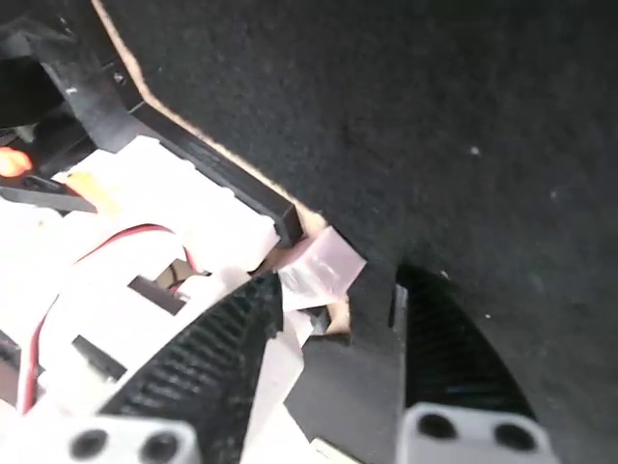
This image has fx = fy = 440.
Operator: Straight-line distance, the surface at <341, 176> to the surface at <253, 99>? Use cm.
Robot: 2.8 centimetres
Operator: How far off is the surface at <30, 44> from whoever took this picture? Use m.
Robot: 0.141 metres
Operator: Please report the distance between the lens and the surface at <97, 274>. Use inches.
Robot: 5.7 inches
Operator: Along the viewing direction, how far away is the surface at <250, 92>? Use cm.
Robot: 10.5 centimetres
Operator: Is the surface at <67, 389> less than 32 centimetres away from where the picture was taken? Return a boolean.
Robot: True
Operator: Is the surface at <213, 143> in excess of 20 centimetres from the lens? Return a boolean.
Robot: False
